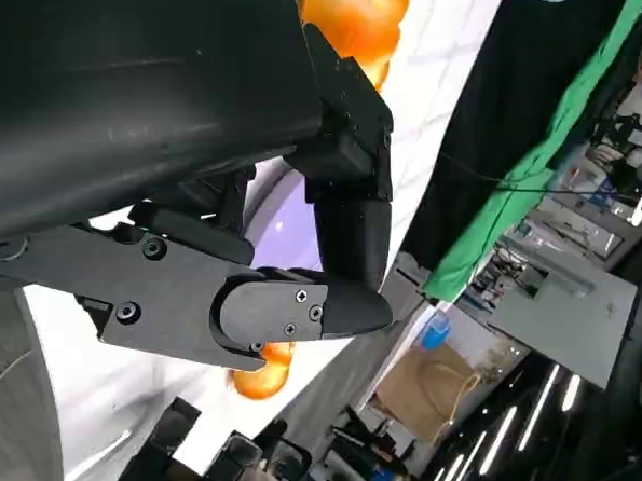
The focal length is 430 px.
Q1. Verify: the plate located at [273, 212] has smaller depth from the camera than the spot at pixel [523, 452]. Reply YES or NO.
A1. YES

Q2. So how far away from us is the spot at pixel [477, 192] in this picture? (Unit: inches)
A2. 33.6 inches

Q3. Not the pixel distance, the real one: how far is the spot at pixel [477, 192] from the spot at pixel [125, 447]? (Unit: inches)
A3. 29.2 inches

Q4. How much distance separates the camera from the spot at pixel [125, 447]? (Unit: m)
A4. 0.371 meters

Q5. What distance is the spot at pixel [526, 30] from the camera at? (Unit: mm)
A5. 671 millimeters

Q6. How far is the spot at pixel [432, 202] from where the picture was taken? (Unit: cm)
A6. 92.2 centimeters

